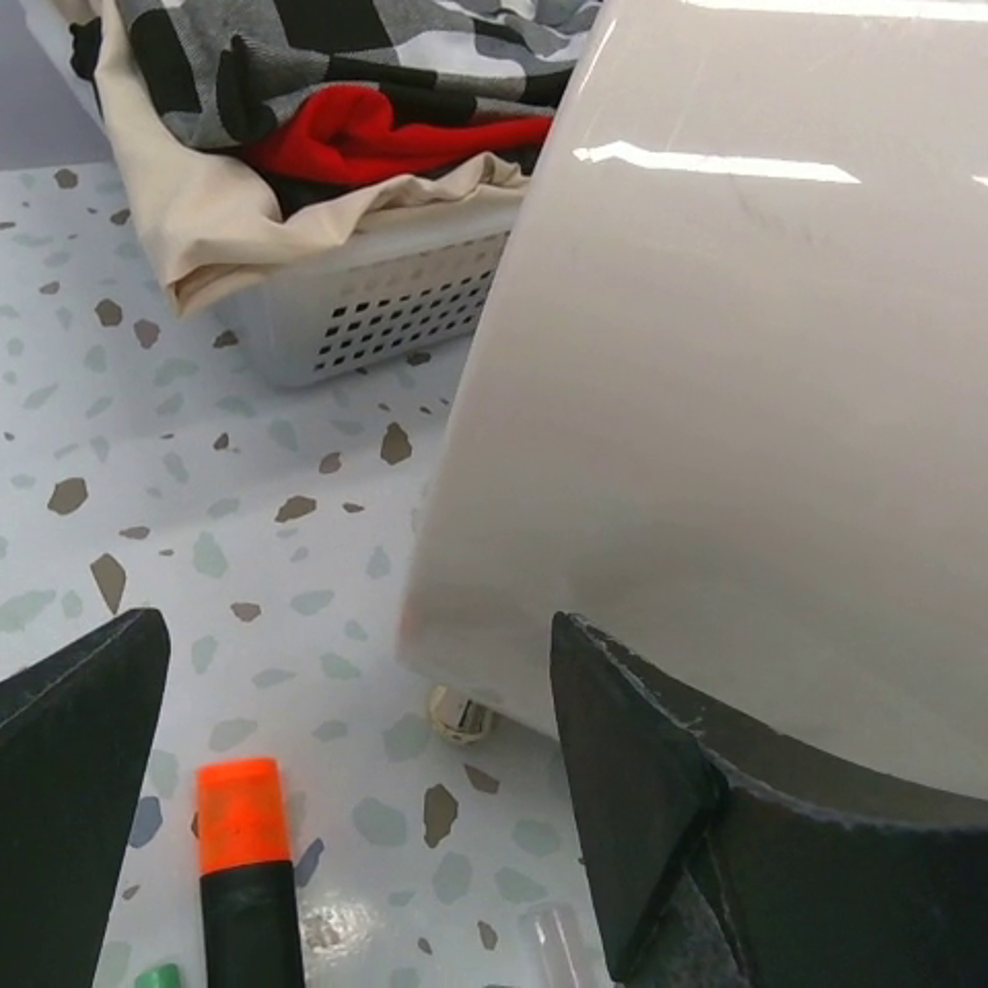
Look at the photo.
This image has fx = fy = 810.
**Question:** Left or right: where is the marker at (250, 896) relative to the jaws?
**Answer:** left

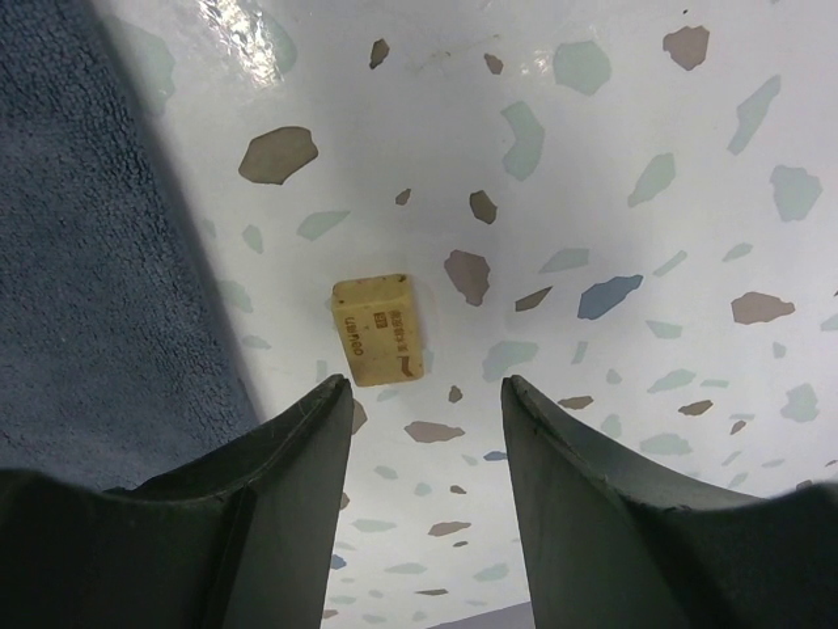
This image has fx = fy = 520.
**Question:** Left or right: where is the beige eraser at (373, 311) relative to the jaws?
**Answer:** left

